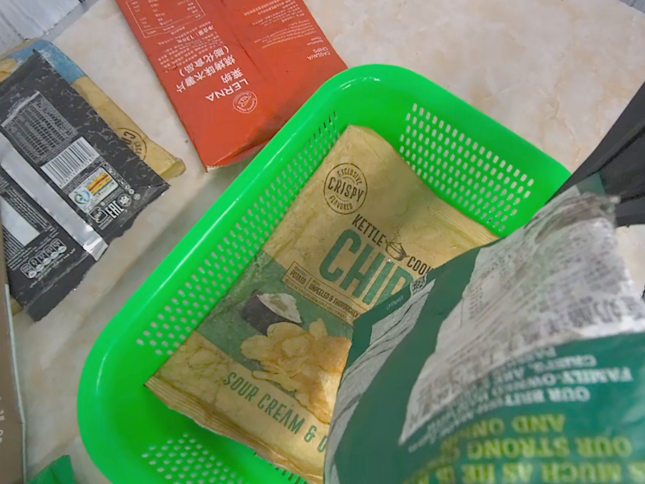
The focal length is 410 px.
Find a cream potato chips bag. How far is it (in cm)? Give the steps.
Location: (367, 228)
Opposite edges: (231, 437), (427, 187)
Span in the image = √((427 - 231)² + (437 - 187)²) = 318 px
True span ≈ 28.0 cm
Distance from the camera = focal length · true span / span in the image = 410 · 28.0 / 318 = 36.1 cm
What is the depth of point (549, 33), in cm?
51.7
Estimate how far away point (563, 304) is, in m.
0.091
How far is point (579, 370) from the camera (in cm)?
7.7
